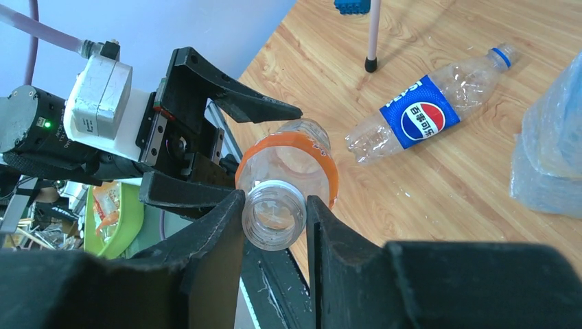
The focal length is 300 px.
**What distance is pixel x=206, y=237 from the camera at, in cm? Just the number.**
8.8

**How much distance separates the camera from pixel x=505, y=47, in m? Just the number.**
0.339

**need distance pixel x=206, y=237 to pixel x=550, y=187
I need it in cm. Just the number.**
29.8

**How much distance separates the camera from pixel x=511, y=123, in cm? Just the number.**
34.7

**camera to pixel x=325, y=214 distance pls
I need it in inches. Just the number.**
4.2

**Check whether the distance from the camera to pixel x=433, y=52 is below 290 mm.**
No.

